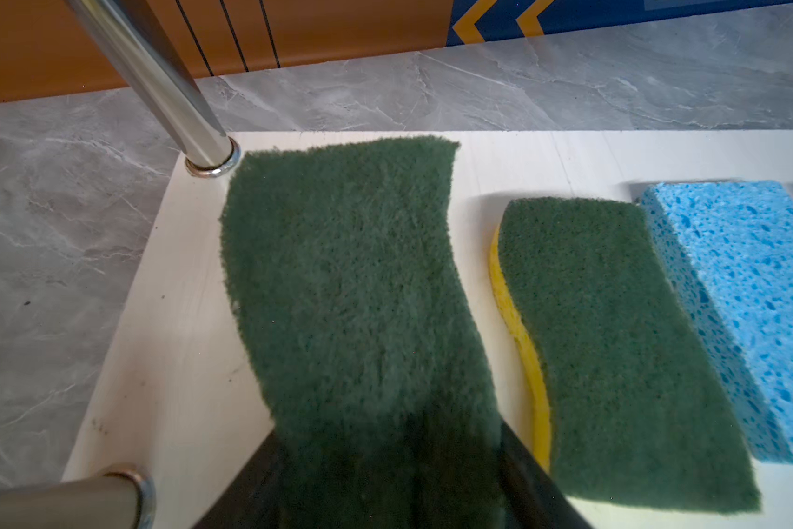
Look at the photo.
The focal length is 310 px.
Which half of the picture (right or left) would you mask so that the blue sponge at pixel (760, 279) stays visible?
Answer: left
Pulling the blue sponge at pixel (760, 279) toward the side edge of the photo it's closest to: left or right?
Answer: right
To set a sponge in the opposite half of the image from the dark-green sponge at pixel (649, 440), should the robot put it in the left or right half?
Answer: left
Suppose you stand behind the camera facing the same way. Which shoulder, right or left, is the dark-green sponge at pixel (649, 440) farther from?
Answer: left
